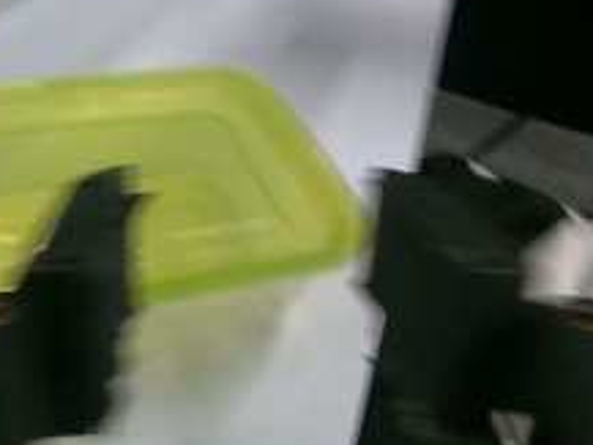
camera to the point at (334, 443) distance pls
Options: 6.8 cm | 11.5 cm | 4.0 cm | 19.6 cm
19.6 cm
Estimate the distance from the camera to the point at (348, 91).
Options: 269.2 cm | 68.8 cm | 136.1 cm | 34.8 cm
34.8 cm
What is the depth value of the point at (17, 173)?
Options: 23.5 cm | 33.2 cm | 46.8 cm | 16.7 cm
23.5 cm
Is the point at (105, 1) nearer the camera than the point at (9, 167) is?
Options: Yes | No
No
